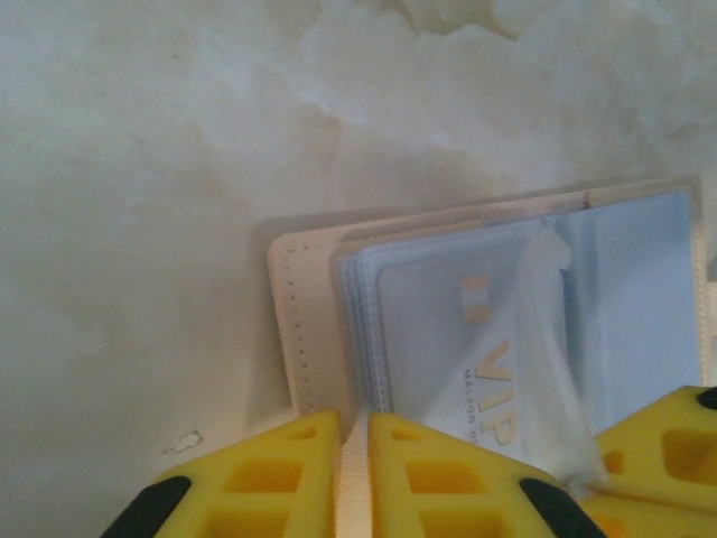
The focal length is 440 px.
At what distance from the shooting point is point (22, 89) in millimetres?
75

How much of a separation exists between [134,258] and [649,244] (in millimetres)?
156

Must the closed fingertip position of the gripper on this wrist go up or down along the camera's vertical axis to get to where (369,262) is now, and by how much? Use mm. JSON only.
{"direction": "up", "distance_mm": 36}

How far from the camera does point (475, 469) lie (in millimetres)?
69

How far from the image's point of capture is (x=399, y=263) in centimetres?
10.3

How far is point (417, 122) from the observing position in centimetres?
11.1

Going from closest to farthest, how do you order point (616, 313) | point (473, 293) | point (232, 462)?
1. point (232, 462)
2. point (473, 293)
3. point (616, 313)

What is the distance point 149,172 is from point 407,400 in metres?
0.07

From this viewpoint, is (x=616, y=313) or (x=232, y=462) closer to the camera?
(x=232, y=462)

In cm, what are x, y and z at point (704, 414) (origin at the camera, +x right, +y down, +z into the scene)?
(6.8, 2.7, 8.4)

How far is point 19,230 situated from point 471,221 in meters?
0.10

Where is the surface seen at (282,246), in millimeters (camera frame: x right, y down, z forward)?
(-15, -6, 95)

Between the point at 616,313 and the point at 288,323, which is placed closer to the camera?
the point at 288,323

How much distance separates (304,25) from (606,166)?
0.355 feet

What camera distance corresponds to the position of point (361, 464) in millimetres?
105

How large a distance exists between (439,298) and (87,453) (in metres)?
0.08

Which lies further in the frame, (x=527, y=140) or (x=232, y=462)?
(x=527, y=140)

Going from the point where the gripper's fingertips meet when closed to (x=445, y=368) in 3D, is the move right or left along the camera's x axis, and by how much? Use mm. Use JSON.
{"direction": "right", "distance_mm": 22}

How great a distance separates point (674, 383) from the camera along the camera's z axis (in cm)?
15.5

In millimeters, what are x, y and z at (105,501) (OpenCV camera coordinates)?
(-46, 43, 82)

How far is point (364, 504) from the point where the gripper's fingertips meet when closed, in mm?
26

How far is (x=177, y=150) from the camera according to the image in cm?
8.6

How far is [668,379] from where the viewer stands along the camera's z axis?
0.15 m

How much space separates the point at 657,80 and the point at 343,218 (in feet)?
0.45

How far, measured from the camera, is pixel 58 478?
7.9cm

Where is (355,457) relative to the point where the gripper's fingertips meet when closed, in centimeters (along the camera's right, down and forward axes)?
(0.0, 1.0, 1.1)

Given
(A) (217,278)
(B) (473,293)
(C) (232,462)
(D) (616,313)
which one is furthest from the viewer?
(D) (616,313)
